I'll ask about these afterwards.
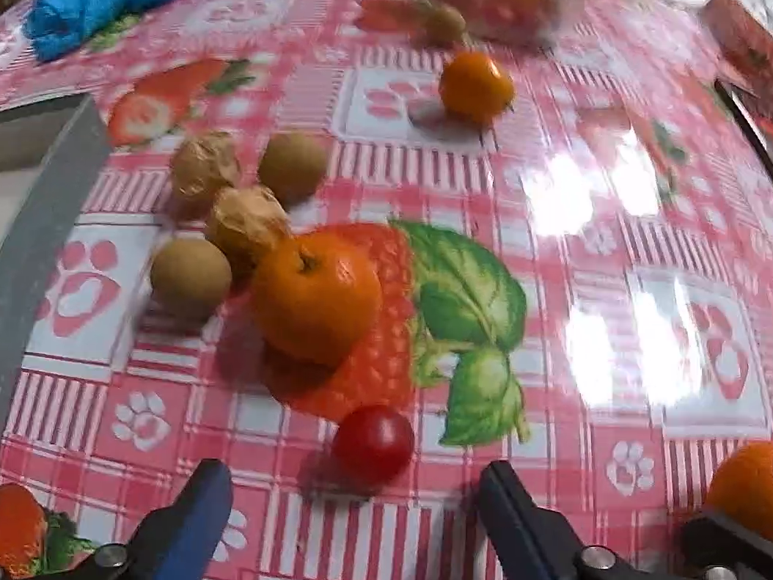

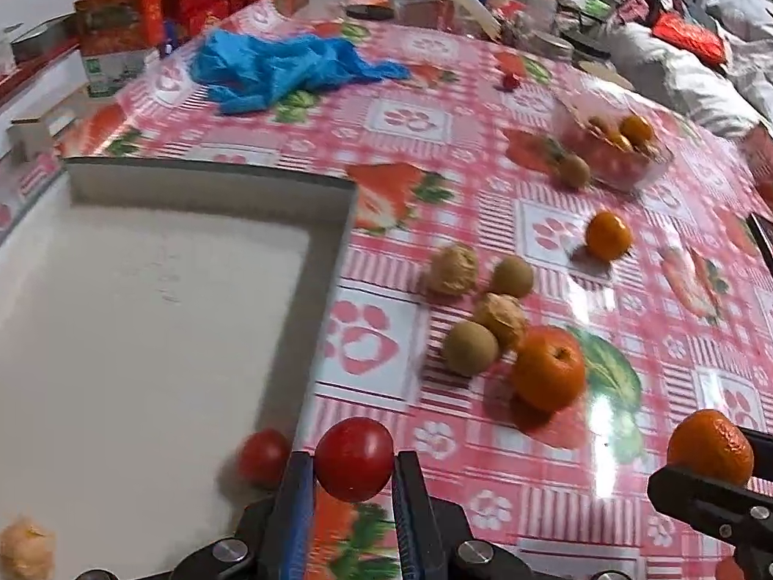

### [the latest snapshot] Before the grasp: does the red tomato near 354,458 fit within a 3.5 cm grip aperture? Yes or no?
yes

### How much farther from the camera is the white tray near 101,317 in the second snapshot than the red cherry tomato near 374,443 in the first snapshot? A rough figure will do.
11 cm

